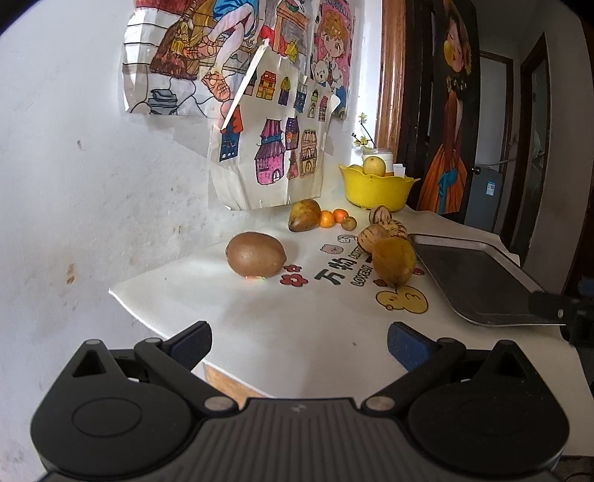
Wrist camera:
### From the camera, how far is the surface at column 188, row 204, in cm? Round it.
~32 cm

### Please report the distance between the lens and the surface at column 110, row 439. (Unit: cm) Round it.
~4 cm

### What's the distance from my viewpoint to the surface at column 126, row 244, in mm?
~249 mm

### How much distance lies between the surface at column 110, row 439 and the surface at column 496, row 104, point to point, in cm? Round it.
~290 cm

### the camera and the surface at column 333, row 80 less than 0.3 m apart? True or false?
False

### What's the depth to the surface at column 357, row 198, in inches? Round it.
~26 in

